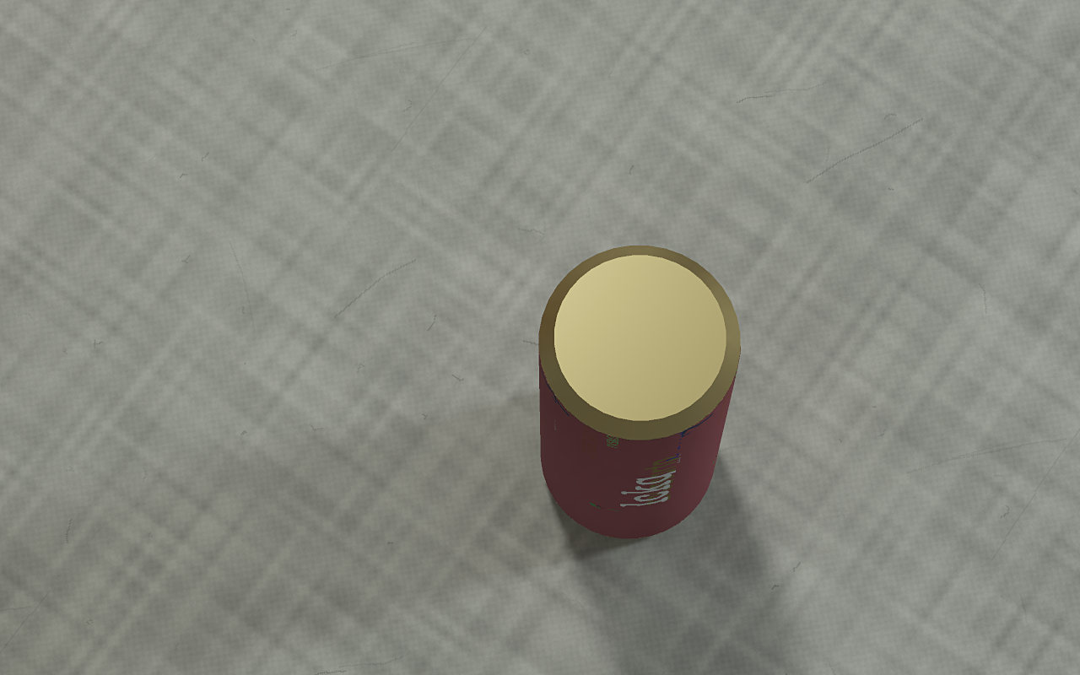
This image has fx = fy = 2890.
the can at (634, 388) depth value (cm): 75
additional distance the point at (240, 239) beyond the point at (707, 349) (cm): 15
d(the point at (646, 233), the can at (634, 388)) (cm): 16
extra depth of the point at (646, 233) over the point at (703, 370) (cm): 15
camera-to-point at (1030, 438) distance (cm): 89
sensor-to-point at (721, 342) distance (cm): 75
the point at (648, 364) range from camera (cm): 75
